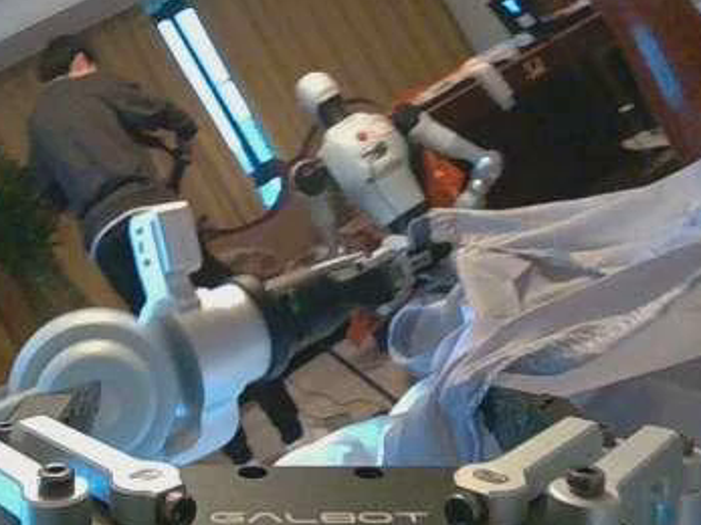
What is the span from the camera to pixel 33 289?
430.9 centimetres

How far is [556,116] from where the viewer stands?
3623 mm

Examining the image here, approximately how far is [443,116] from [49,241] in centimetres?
234.8

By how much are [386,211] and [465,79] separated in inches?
34.40

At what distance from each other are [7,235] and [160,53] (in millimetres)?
1653

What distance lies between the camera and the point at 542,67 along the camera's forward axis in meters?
3.40

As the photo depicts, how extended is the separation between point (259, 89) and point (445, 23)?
1433 mm

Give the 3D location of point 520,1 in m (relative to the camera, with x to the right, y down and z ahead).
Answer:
(0.740, -1.151, 3.517)

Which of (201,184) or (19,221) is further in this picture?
(201,184)

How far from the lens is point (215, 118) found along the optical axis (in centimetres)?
507.9

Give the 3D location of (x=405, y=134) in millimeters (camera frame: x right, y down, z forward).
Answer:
(190, -457, 2835)

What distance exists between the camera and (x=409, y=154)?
2813mm

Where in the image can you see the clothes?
(627, 271)

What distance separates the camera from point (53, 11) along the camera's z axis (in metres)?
4.07

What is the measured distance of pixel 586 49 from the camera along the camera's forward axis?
348.2cm

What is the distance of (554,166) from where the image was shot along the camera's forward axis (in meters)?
3.68
